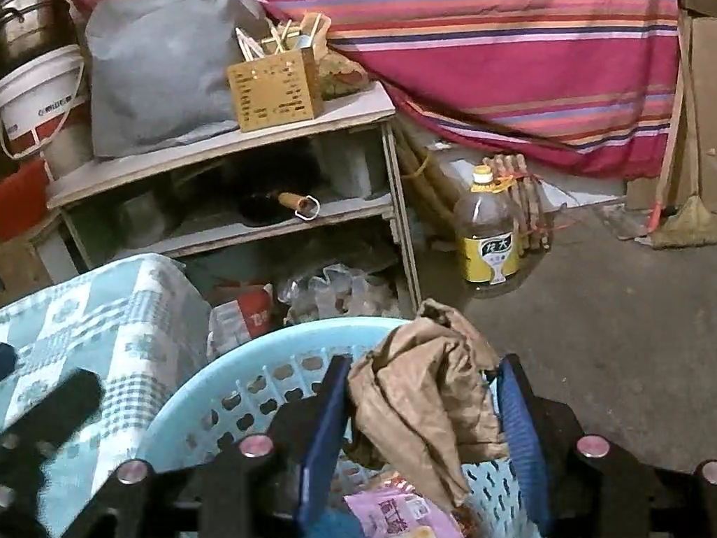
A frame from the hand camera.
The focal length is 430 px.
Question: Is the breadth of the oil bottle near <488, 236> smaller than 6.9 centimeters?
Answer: no

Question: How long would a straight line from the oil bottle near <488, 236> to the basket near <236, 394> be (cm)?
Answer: about 84 centimeters

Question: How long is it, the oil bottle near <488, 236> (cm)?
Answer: about 31 centimeters

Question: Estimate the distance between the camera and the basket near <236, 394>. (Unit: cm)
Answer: about 28 centimeters

